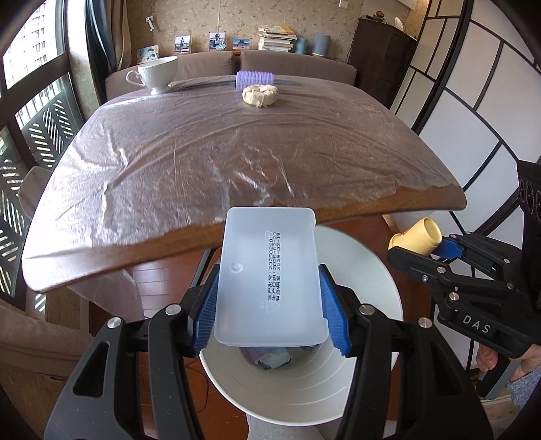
**i need the depth for the surface at (288, 234)
A rough figure will do.**
109 millimeters, roughly.

**the depth at the surface at (244, 240)? A rough figure will do.**
Roughly 108 millimeters.

**Depth reading at the surface at (144, 326)? A rough figure will do.**
It's roughly 69 millimeters from the lens.

**Which of the surface at (230, 79) or the surface at (257, 77) is the shorter distance from the camera?**
The surface at (257, 77), I think.

**Estimate how far the surface at (230, 79) lies from the surface at (225, 260) in the physical scene. A rough figure will do.**
The distance is about 428 millimeters.

**How far away from the viewer does the surface at (220, 314) sit? A rough figure will do.**
The surface at (220, 314) sits about 87 millimeters away.

**Tell me how far into the scene the surface at (225, 260) sits, measured from the camera. A rough figure will do.**
Its depth is about 103 millimeters.

